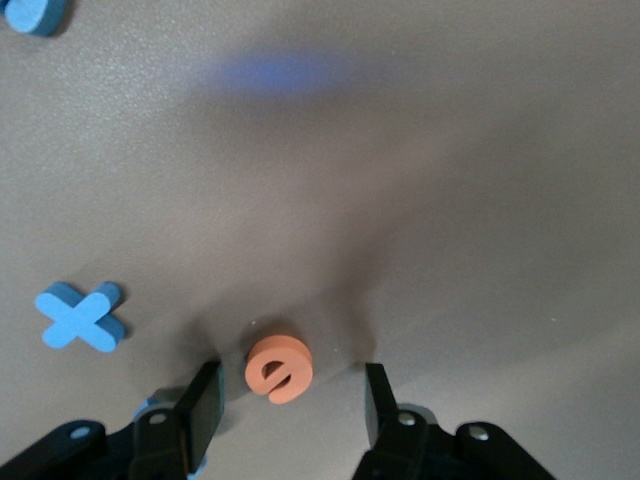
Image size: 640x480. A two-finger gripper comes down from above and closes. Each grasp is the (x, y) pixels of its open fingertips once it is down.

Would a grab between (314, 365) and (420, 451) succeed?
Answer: No

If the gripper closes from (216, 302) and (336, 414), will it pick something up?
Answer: Yes

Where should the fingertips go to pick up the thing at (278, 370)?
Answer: [[217, 361], [339, 364]]

